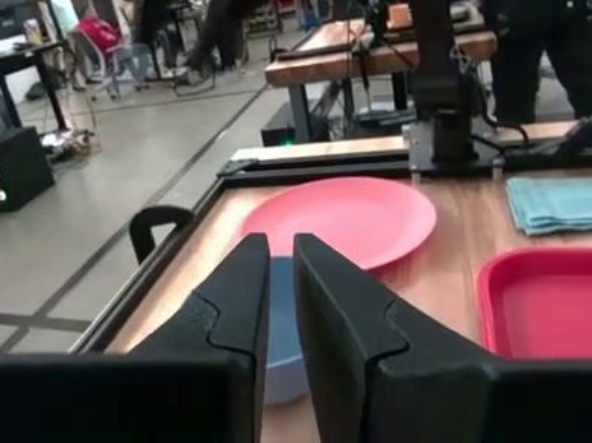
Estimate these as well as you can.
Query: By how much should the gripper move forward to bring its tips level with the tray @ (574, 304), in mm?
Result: 276
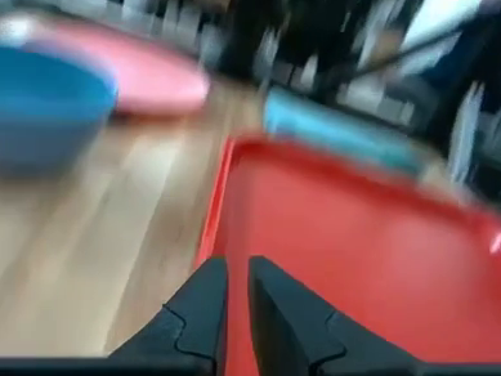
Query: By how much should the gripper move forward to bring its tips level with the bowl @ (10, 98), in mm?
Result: 294
